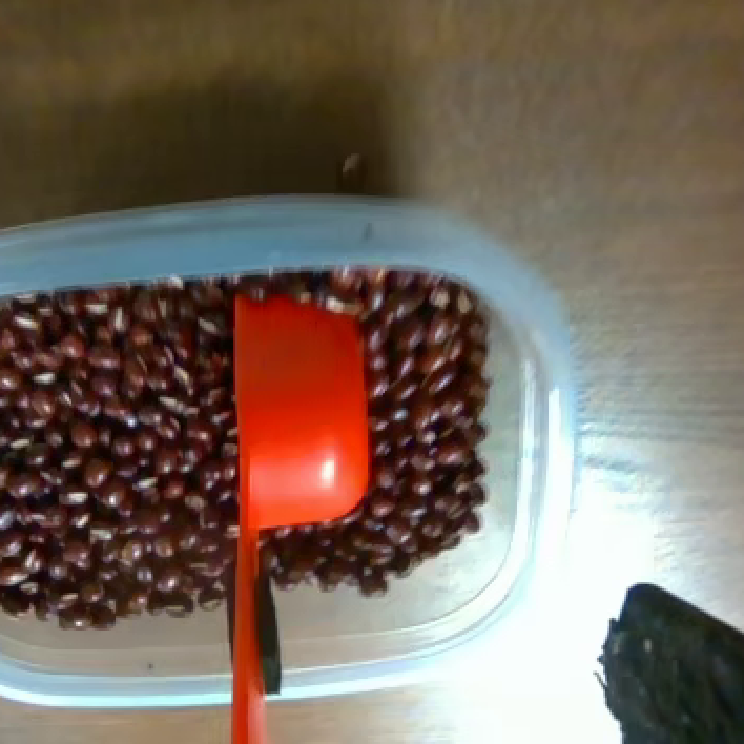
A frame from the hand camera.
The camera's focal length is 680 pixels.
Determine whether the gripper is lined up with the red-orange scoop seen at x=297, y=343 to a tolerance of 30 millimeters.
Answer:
yes
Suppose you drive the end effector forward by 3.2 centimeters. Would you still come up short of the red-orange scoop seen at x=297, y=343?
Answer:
yes
